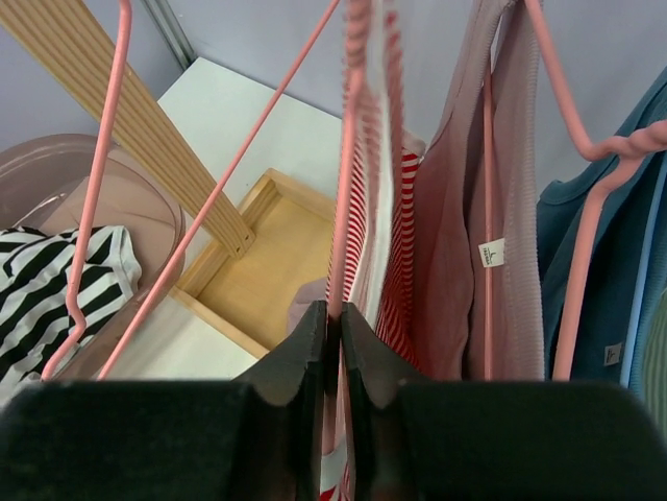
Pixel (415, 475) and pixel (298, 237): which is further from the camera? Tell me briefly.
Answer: Pixel (298, 237) is further.
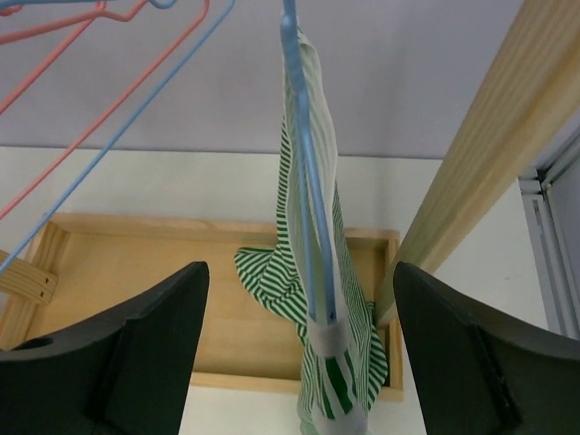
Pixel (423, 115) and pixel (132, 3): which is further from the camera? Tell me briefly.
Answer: Pixel (423, 115) is further.
